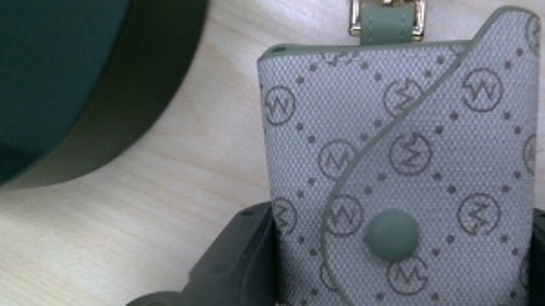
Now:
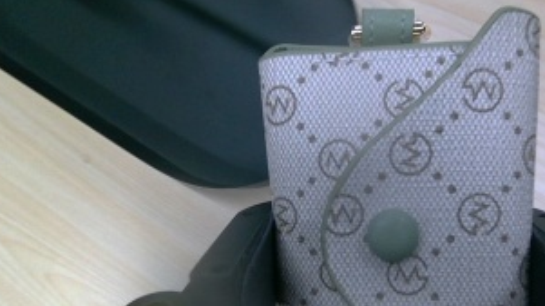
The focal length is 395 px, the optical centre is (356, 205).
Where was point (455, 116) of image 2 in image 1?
moved
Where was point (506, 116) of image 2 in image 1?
moved
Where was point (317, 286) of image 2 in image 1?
moved
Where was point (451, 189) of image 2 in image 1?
moved
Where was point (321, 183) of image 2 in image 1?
moved
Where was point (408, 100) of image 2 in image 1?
moved
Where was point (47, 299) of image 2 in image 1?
out of view
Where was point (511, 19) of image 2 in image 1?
moved
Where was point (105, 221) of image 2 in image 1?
out of view
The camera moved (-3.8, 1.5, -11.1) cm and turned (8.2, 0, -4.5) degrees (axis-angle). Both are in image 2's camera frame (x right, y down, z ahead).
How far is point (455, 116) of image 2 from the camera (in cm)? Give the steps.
In image 1: it moved, so can't triangulate
Depth by eye: about 7.4 cm
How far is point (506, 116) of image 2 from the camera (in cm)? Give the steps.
In image 1: it moved, so can't triangulate
Depth by eye: about 7.3 cm
